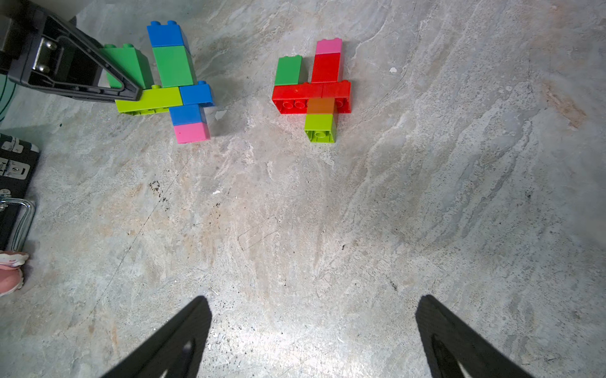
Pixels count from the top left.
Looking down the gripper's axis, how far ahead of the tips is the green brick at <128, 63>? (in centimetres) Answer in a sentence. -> The axial distance from the jaws to the green brick at <128, 63> is 19.9 centimetres.
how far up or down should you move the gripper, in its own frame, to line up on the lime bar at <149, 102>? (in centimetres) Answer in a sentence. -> For the arm to point straight at the lime bar at <149, 102>, its up/down shift in the gripper's frame is 6.1 centimetres up.
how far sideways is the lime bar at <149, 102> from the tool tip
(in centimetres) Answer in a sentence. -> In the left-right direction, the lime bar at <149, 102> is displaced from the claw by 18.4 centimetres to the left.
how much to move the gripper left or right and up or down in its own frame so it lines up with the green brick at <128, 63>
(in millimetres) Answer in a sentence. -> To line the gripper up with the green brick at <128, 63> in its own frame, it should move 199 millimetres to the left and 97 millimetres up.
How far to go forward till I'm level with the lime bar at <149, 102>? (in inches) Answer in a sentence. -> The remaining forward travel before the fingers are even with the lime bar at <149, 102> is 7.6 inches.
